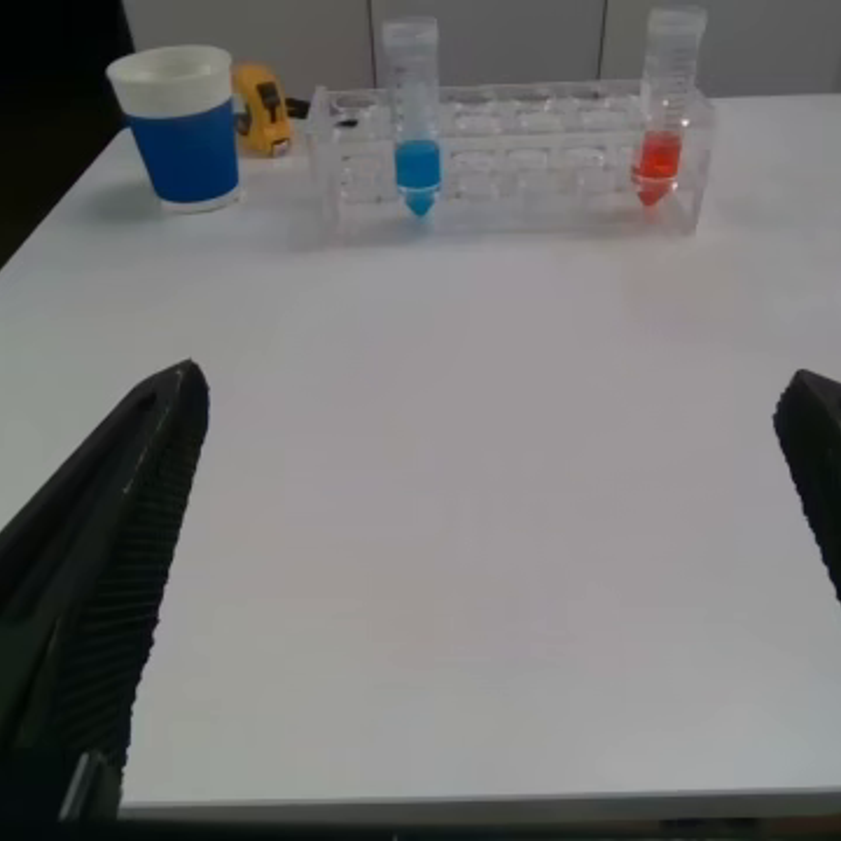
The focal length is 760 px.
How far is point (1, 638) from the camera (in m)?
0.068
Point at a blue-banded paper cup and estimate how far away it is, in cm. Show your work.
Location: (171, 80)
Opposite edges: (167, 47), (179, 210)
Size in the image = sqrt((179 - 167)**2 + (210 - 47)**2) = 163 px
Actual size ~ 10.7 cm
Distance from the camera = focal length * actual size / size in the image = 760 * 10.7 / 163 = 49.9 cm
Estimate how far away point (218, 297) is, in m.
0.428
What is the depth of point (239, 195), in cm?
53.4
